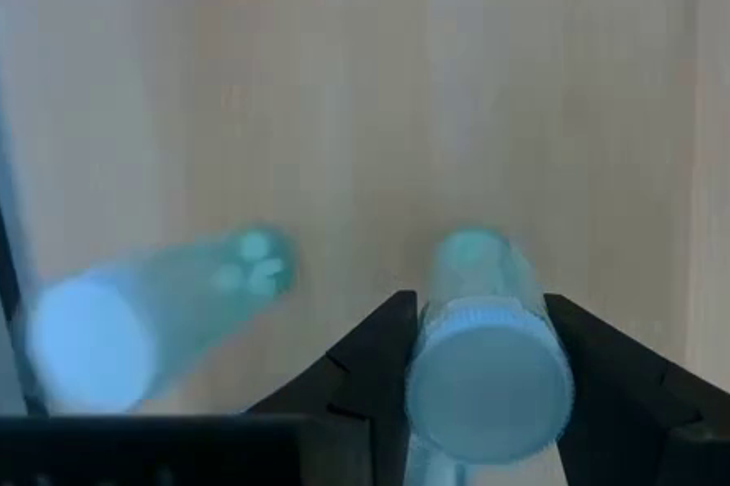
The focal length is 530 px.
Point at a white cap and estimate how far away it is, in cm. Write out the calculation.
Position in the image: (480, 346)
Endpoints: (489, 305), (489, 463)
Size in the image = 463 − 305 = 158 px
True size ≈ 2.4 cm
Distance from the camera = focal length × true size / size in the image = 530 × 2.4 / 158 = 8.1 cm
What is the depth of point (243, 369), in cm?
16.2
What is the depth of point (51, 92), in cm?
15.6
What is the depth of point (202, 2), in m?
0.142
